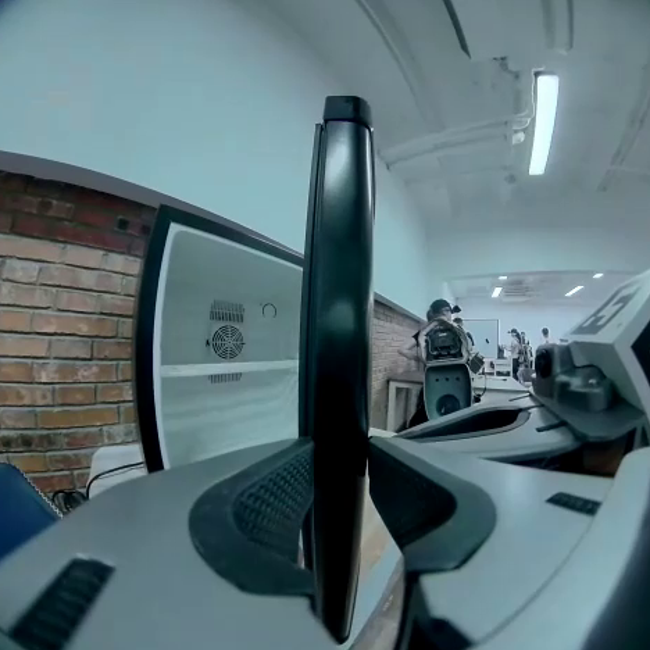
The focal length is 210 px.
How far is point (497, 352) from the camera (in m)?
3.558
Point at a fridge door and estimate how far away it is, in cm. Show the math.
Position in the image: (345, 295)
Opposite edges: (301, 367), (370, 368)
Span in the image = √((370 − 301)² + (368 − 367)²) = 69 px
Physical span ≈ 3.4 cm
Depth = focal length × physical span / span in the image = 210 × 3.4 / 69 = 10.3 cm
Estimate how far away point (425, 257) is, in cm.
281.6
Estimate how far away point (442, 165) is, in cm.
182.6
